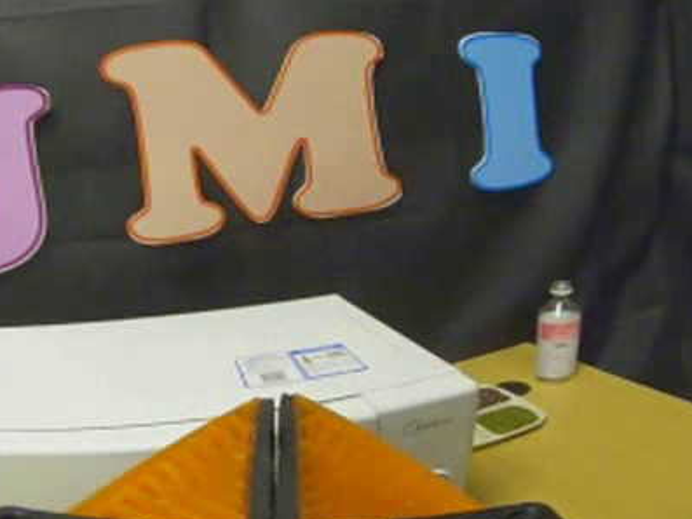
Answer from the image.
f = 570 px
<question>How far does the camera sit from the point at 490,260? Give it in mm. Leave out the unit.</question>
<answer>610</answer>
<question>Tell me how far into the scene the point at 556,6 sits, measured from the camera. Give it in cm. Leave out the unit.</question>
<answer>56.7</answer>
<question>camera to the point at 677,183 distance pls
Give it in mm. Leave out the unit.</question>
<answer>663</answer>
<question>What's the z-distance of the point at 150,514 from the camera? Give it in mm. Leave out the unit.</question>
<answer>65</answer>
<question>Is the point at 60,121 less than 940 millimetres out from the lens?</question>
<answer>yes</answer>
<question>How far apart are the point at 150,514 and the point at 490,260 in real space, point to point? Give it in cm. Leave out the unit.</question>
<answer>57.8</answer>
